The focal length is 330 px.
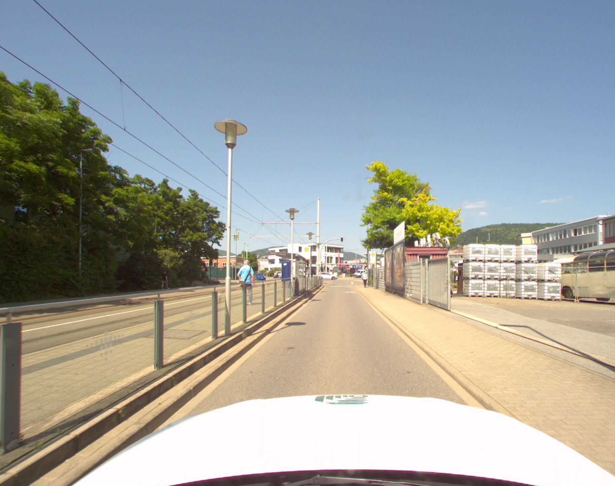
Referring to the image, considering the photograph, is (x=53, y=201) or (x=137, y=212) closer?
(x=53, y=201)

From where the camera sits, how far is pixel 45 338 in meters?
7.63

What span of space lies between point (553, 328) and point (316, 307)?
9431 millimetres

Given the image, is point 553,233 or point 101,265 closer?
point 101,265

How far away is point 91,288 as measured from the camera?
75.7ft

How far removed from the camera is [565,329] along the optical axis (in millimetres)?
7966

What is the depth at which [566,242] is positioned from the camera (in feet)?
216

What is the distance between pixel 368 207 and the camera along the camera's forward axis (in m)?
36.5

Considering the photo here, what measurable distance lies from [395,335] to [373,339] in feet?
2.16

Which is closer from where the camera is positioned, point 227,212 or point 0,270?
point 227,212

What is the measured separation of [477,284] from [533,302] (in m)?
4.03

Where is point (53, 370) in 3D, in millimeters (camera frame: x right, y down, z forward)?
(-3274, 1644, 4432)

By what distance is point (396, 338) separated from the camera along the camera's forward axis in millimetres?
7197

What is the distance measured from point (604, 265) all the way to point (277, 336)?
60.4 feet

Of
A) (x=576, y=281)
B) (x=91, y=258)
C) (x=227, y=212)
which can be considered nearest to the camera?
(x=227, y=212)

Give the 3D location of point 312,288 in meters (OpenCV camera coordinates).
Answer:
(0.48, 3.65, 26.07)

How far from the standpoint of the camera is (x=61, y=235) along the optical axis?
797 inches

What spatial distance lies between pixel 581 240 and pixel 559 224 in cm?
792

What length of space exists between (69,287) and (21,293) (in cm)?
310

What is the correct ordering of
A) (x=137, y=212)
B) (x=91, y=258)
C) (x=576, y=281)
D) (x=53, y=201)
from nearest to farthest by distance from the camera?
(x=576, y=281) < (x=53, y=201) < (x=91, y=258) < (x=137, y=212)

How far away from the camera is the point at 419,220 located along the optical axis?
32.2 metres

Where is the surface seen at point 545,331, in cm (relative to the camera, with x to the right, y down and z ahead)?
(596, 218, 745)

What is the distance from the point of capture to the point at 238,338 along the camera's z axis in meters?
6.93
